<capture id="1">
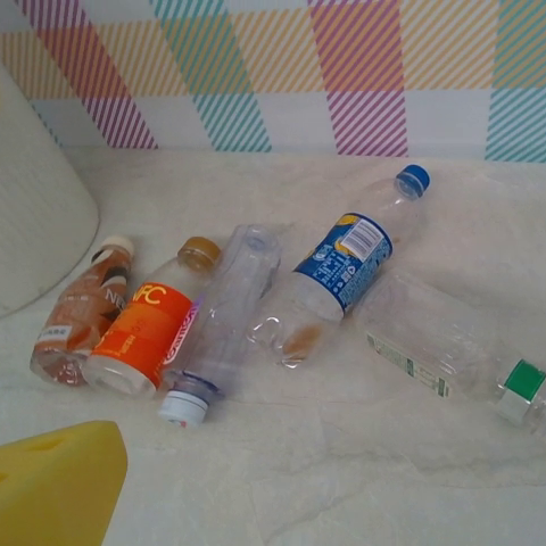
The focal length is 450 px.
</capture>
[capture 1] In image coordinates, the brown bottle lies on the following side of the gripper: left.
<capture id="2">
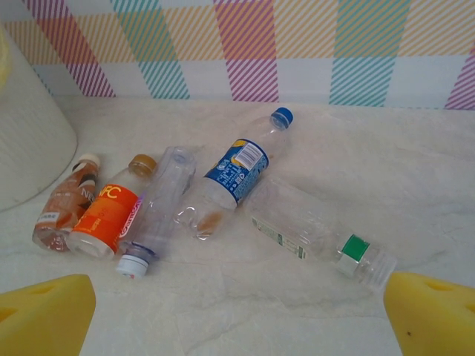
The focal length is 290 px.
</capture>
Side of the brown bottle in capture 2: left.
